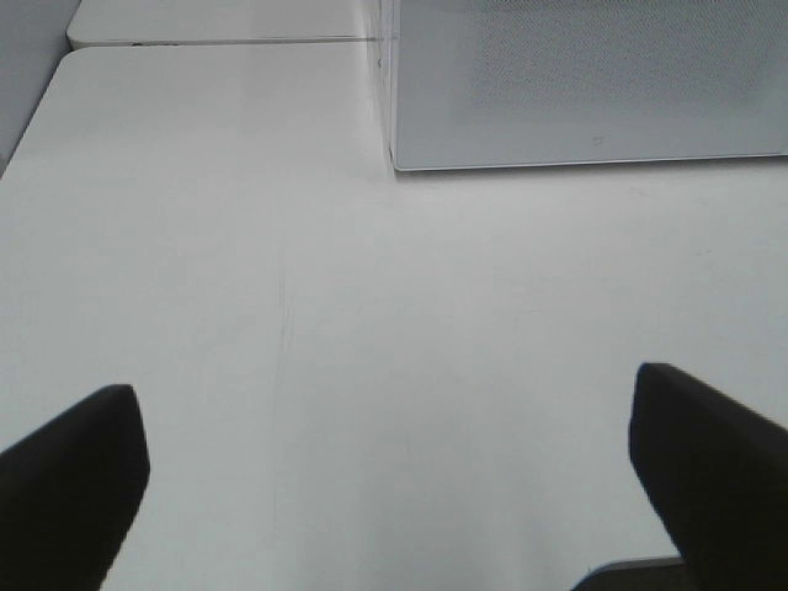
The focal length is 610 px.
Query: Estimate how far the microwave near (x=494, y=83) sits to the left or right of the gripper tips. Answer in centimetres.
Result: Right 8.9 centimetres
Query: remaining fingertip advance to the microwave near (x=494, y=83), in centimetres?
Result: ~41.0 centimetres
